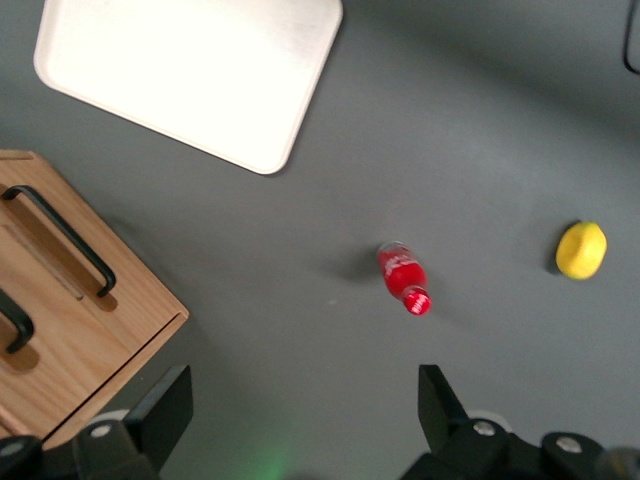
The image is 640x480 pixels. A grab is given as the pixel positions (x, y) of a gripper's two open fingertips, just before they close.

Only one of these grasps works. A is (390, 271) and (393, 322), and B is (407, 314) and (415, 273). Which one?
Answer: B

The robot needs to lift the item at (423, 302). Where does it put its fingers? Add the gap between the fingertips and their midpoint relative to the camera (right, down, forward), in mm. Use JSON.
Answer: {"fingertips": [[393, 304], [432, 284]], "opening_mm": 51, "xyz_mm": [102, 63, 448]}

